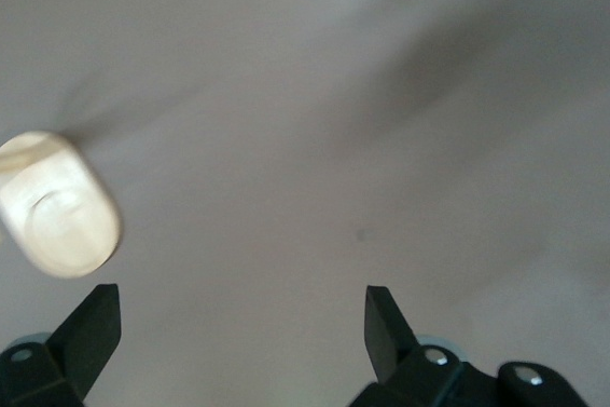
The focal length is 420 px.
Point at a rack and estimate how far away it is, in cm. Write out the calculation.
Position in the image: (55, 218)
Edge pixels: (8, 231), (46, 133)
Size in the image = sqrt((46 - 8)^2 + (231 - 133)^2) = 105 px
Real size: about 15.3 cm
Depth = focal length * real size / size in the image = 420 * 15.3 / 105 = 61.2 cm
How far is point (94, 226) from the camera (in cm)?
59.8
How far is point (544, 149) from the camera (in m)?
0.613
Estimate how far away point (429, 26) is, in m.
0.592
